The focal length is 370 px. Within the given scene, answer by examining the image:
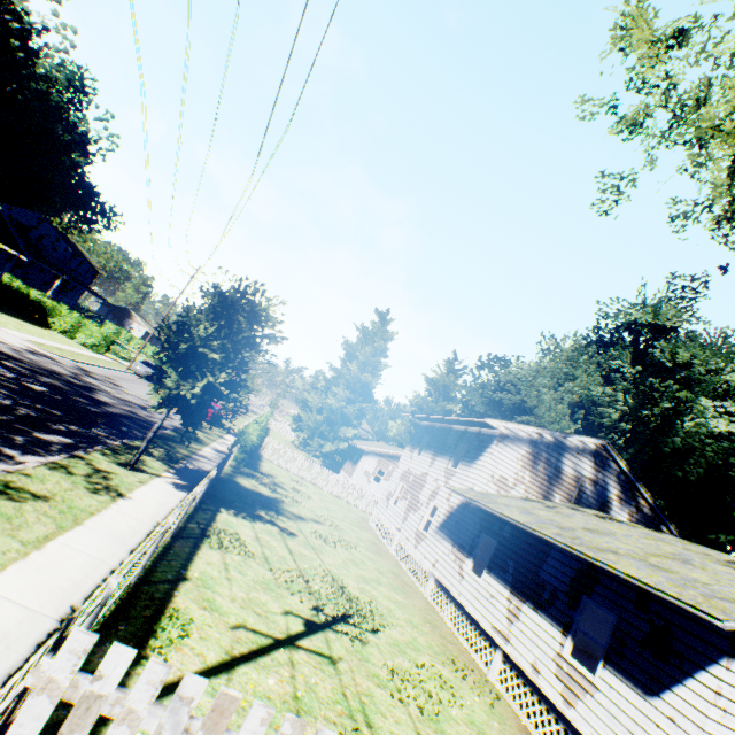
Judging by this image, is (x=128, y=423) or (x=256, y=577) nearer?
(x=256, y=577)

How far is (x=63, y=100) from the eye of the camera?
60.9 m

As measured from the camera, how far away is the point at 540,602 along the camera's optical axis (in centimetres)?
1087

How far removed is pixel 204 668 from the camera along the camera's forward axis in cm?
570

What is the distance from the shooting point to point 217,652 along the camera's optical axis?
6164 millimetres

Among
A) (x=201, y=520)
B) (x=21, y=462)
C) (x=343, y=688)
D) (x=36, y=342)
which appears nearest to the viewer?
(x=343, y=688)

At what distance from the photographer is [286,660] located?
6.91 metres

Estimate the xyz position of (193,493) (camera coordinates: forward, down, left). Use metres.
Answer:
(8.89, 3.04, 4.21)

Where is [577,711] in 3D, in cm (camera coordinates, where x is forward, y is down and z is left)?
(857, 802, -489)

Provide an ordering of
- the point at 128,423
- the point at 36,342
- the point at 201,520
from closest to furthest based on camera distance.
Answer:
the point at 201,520
the point at 128,423
the point at 36,342

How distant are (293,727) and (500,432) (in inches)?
632

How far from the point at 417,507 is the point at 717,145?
22.9 m

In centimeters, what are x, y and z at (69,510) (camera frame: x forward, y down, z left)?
(761, 296, 617)

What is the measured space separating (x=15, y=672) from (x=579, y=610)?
11.5m

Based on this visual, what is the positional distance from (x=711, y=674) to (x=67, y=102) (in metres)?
93.2

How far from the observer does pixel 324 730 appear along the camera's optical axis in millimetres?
2982

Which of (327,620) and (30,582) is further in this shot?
(327,620)

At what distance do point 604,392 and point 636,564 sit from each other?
23.0m

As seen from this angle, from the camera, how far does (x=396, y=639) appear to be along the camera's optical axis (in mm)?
10359

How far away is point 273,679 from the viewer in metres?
6.28

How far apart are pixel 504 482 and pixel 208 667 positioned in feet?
47.7

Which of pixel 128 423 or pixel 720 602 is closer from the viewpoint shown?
pixel 720 602

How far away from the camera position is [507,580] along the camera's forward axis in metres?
12.4
